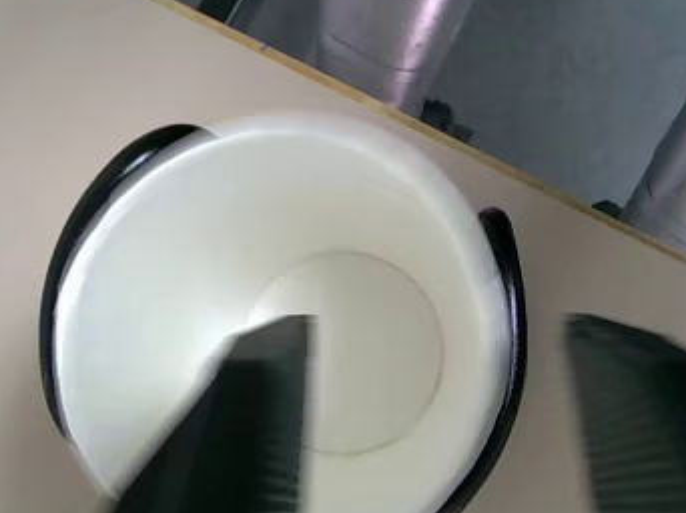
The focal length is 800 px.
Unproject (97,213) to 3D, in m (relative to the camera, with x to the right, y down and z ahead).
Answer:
(-0.045, -0.008, 0.144)

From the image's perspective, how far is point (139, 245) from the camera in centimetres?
14.9

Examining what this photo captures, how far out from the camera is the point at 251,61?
0.281 meters

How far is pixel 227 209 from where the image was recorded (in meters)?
0.154

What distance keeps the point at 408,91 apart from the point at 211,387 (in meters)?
0.486

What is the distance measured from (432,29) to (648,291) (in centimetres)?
28.1

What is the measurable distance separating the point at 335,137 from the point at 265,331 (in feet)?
0.167

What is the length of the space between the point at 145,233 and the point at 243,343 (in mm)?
65

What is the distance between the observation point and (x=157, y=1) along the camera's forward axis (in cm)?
29.1

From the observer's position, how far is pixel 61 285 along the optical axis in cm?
14.7

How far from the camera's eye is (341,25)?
1.704 ft

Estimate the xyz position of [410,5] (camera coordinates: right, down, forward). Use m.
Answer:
(0.040, -0.149, 0.471)

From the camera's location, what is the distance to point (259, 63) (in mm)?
280

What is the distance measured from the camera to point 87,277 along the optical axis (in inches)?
5.65

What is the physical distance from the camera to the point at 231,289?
171 mm

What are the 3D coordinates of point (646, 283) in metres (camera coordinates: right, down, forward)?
(0.098, 0.009, 0.254)
